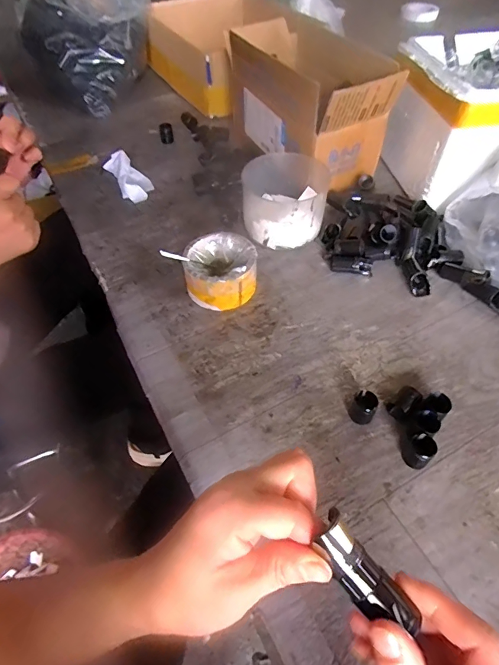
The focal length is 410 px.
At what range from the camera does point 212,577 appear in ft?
0.671

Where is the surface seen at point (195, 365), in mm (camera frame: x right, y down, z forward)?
(-58, 35, 439)

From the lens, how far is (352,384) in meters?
0.422

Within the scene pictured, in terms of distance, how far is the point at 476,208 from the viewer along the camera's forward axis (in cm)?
50.4

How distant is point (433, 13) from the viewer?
1073 millimetres

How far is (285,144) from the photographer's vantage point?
59.5cm

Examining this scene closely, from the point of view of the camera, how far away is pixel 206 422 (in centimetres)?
39.8

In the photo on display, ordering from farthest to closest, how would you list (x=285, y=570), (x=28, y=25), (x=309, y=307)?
1. (x=28, y=25)
2. (x=309, y=307)
3. (x=285, y=570)

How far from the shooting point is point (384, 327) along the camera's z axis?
0.469m

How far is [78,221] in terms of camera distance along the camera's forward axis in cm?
61.3

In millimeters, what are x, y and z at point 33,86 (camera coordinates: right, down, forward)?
(-433, -495, 819)

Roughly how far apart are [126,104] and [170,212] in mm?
370

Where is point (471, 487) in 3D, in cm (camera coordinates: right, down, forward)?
(19.4, 13.5, 35.6)

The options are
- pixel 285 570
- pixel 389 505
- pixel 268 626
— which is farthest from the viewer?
pixel 389 505

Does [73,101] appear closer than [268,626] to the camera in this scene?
No

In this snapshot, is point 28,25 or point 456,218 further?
point 28,25

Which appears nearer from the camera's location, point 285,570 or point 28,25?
point 285,570

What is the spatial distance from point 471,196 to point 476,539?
15.66 inches

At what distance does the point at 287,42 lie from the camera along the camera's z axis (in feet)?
2.256

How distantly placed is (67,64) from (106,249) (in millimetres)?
441

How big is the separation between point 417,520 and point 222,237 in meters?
0.361

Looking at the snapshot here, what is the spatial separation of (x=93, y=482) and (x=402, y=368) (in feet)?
3.511

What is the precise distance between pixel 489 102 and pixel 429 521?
461 millimetres
